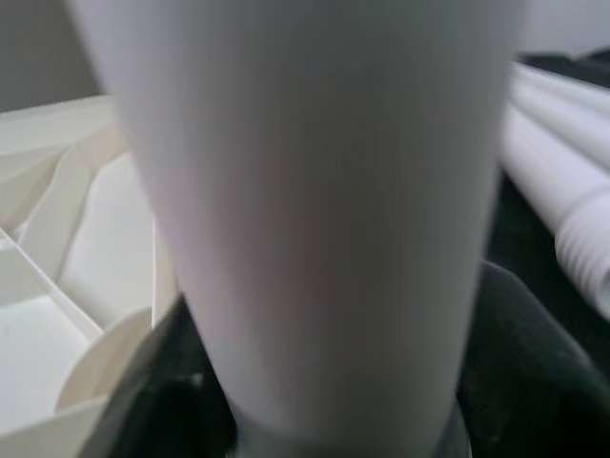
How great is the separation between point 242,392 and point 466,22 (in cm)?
5.8

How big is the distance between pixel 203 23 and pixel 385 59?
0.02m

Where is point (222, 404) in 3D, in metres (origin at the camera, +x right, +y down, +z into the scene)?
(-0.013, 0.029, 0.061)

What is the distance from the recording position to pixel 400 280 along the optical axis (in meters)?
0.06

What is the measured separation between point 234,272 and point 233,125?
2.1cm

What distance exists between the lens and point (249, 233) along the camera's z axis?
5.1 centimetres

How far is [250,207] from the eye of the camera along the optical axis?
0.05 meters

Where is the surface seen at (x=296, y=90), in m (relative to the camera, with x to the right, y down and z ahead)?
(-0.001, -0.015, 0.043)

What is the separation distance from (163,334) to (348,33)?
0.169 ft

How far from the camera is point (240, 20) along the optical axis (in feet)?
0.13

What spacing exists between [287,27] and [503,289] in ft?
0.18

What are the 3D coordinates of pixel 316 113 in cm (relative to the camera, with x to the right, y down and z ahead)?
(0.1, -1.3, 4.4)

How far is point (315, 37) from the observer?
4.0 centimetres

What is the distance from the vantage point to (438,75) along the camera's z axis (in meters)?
0.04

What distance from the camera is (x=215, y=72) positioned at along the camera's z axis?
4.2 cm

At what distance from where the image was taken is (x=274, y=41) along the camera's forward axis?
0.04 metres

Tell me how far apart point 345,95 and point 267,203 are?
0.052 ft

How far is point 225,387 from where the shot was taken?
6.0cm
